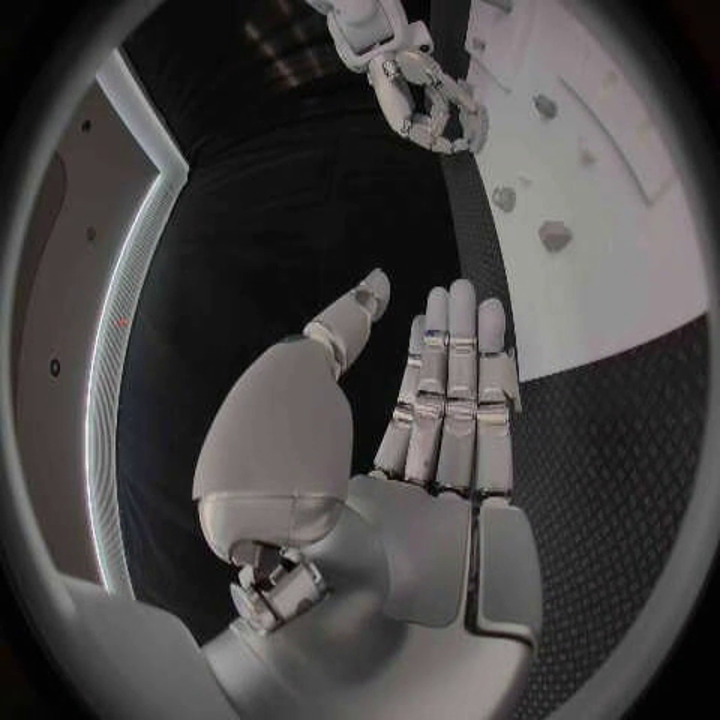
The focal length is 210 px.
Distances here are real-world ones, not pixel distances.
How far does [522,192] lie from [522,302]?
84 mm

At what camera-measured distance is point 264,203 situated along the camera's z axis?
786 millimetres

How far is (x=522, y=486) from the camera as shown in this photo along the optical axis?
150mm

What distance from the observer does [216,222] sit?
798 mm

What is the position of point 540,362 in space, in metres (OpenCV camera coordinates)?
(0.155, 0.002, 0.137)

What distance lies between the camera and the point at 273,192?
2.608 ft

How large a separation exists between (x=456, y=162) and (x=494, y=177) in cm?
16.3

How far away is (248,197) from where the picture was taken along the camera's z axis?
0.817 metres

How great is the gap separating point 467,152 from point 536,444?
14.08 inches

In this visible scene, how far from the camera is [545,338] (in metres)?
0.131

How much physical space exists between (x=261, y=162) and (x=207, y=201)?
0.376 m

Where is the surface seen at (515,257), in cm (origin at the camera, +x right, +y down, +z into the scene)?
(15.8, -8.5, 16.6)

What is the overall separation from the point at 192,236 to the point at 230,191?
29.1cm

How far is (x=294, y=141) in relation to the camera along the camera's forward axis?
0.876 m

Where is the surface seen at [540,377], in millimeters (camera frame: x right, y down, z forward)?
(160, 13, 141)

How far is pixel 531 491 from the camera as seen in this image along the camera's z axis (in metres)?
0.136

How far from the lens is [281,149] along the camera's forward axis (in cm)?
87.9
